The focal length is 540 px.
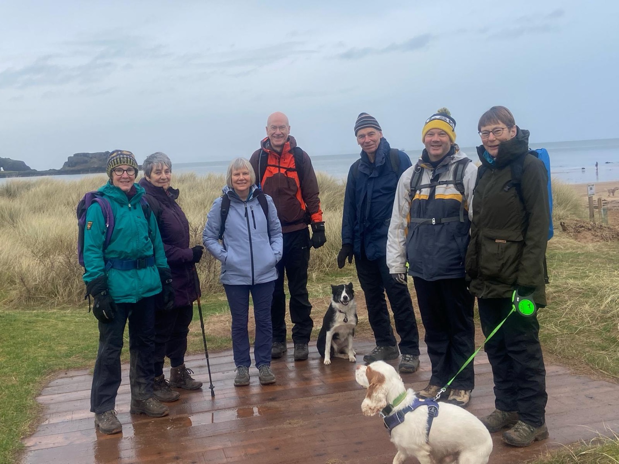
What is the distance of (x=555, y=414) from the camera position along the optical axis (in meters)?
3.57

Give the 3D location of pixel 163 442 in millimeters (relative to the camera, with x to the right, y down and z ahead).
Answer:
(-946, 1370, 3502)

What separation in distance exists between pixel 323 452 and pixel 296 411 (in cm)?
67

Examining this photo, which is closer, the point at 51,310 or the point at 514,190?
the point at 514,190

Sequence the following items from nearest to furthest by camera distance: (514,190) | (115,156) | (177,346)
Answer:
(514,190) → (115,156) → (177,346)

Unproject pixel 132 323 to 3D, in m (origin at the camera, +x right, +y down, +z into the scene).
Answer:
(-1.31, 0.68, 3.98)

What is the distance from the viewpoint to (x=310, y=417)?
3758 mm

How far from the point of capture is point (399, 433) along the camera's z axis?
281cm

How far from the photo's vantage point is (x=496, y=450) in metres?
3.17

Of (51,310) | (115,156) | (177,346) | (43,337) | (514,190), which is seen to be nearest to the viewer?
(514,190)

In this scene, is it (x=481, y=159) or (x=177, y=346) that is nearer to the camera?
(x=481, y=159)

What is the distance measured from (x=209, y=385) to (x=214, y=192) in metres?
13.2

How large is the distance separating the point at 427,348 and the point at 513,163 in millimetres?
1909

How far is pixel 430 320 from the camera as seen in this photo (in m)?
3.97

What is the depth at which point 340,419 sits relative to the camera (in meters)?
3.69

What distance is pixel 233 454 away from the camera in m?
3.27

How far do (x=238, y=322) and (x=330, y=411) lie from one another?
44.9 inches

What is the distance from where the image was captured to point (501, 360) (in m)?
3.50

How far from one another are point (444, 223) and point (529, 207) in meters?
0.67

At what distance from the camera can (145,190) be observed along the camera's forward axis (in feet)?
13.4

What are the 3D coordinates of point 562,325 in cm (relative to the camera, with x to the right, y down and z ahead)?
(254, 94, 541)

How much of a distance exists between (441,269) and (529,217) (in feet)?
2.44

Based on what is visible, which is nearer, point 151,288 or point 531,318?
point 531,318
